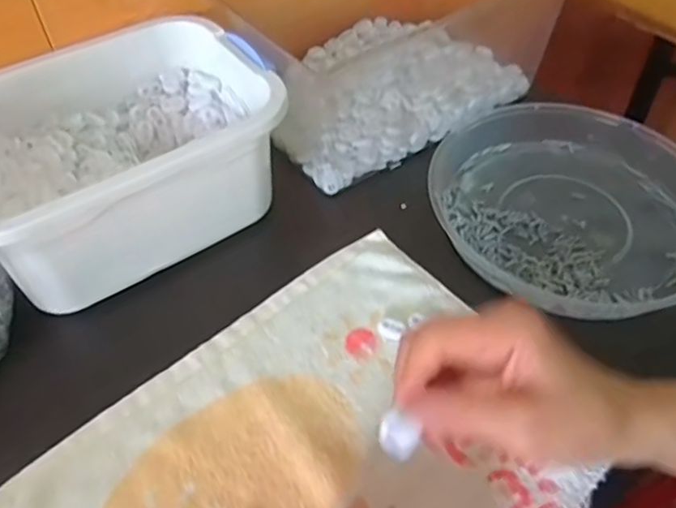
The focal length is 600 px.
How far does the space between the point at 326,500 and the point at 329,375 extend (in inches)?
3.31

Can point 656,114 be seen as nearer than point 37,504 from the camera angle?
No

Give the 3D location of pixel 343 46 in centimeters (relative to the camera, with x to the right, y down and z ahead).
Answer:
(0.6, -23.0, 64.8)

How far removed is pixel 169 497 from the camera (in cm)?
37.5

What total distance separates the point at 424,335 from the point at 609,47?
1.068 metres

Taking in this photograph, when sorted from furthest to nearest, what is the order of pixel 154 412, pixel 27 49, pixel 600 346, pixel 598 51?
pixel 598 51, pixel 600 346, pixel 27 49, pixel 154 412

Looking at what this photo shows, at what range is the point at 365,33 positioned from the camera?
0.662m

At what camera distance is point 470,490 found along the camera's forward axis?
374 millimetres

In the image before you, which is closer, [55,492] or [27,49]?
[55,492]

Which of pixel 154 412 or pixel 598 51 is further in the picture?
pixel 598 51

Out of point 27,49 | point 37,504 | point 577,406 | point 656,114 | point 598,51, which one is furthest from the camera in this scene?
point 656,114

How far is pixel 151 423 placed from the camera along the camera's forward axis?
40.7cm

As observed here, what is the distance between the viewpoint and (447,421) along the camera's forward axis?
11.94 inches

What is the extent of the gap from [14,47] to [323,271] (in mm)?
317

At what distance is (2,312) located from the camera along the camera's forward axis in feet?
1.456

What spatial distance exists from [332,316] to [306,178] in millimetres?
151

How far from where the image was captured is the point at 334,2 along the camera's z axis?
65.0 centimetres

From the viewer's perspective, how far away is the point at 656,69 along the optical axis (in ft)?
3.483

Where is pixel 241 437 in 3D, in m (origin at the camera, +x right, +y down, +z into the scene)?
(-0.063, 0.119, 0.399)

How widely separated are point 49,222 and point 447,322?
264 mm

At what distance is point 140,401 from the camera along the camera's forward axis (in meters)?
0.419

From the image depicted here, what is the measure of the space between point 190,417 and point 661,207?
43.4 cm

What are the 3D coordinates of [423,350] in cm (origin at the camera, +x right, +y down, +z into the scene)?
(4.3, 4.8, 30.3)
